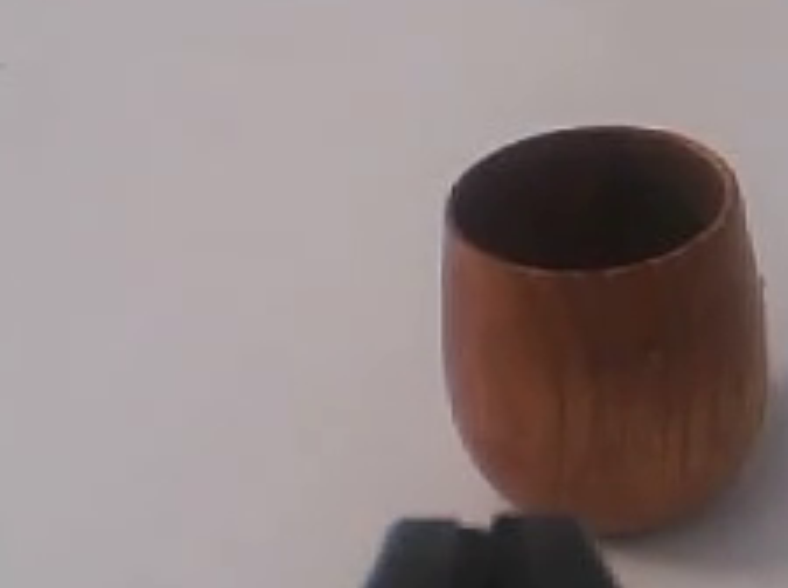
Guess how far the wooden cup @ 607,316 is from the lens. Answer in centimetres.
Approximately 36.0 centimetres.
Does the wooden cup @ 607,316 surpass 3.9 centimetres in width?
Yes
